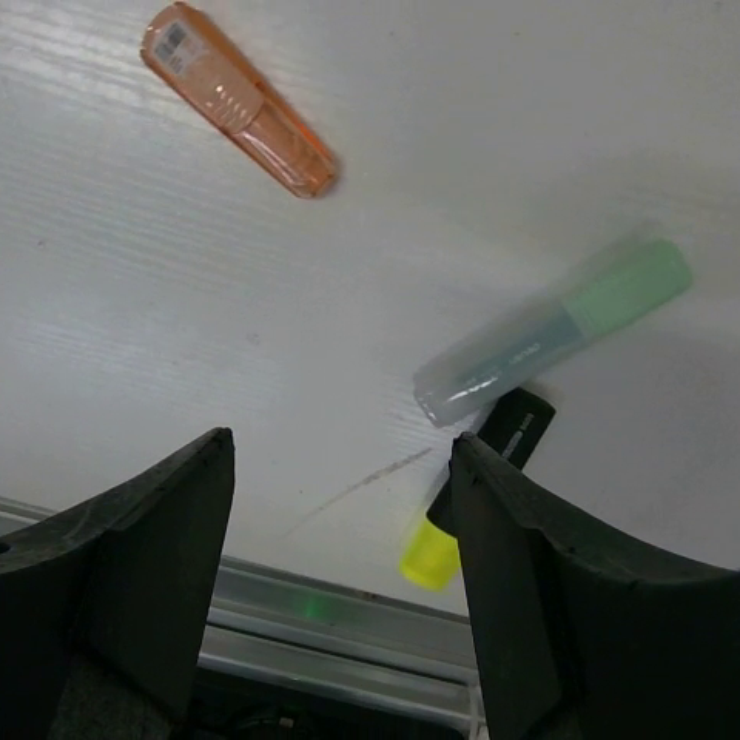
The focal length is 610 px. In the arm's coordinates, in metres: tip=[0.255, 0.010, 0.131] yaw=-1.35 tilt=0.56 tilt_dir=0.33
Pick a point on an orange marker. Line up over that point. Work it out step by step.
Orange marker: pixel (184, 47)
Where the gripper would land: (371, 325)
Gap right in the image ≈ -0.068 m
Gap up in the image ≈ 0.108 m
Image right, in the arm's axes = (cos(yaw), sin(yaw)) = (cos(-1.35), sin(-1.35)) = (0.219, -0.976)
Image up, in the arm's axes = (-sin(yaw), cos(yaw)) = (0.976, 0.219)
Move = gap right × image right + gap up × image up = -0.068 × (0.219, -0.976) + 0.108 × (0.976, 0.219) = (0.091, 0.090) m
New position = tip + move = (0.255, 0.010) + (0.091, 0.090) = (0.346, 0.100) m
Distance to move = √(0.091² + 0.090²) = 0.128 m
Lined up before the move (within 0.02 m)? 0.128 ≥ 0.02, so no
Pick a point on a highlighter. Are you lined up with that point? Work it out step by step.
Highlighter: pixel (515, 424)
Where the gripper would land: (371, 325)
Gap right in the image ≈ 0.063 m
Gap up in the image ≈ -0.041 m
Image right, in the arm's axes = (cos(yaw), sin(yaw)) = (cos(-1.35), sin(-1.35)) = (0.219, -0.976)
Image up, in the arm's axes = (-sin(yaw), cos(yaw)) = (0.976, 0.219)
Move = gap right × image right + gap up × image up = 0.063 × (0.219, -0.976) + (-0.041) × (0.976, 0.219) = (-0.026, -0.070) m
New position = tip + move = (0.255, 0.010) + (-0.026, -0.070) = (0.229, -0.060) m
Distance to move = √((-0.026)² + (-0.070)²) = 0.075 m
Lined up (within 0.02 m)? 0.075 ≥ 0.02, so no
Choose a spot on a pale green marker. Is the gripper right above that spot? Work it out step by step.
Pale green marker: pixel (629, 289)
Where the gripper would land: (371, 325)
Gap right in the image ≈ 0.102 m
Gap up in the image ≈ 0.020 m
Image right, in the arm's axes = (cos(yaw), sin(yaw)) = (cos(-1.35), sin(-1.35)) = (0.219, -0.976)
Image up, in the arm's axes = (-sin(yaw), cos(yaw)) = (0.976, 0.219)
Move = gap right × image right + gap up × image up = 0.102 × (0.219, -0.976) + 0.020 × (0.976, 0.219) = (0.042, -0.095) m
New position = tip + move = (0.255, 0.010) + (0.042, -0.095) = (0.297, -0.085) m
Distance to move = √(0.042² + (-0.095)²) = 0.104 m
Lined up (within 0.02 m)? 0.104 ≥ 0.02, so no
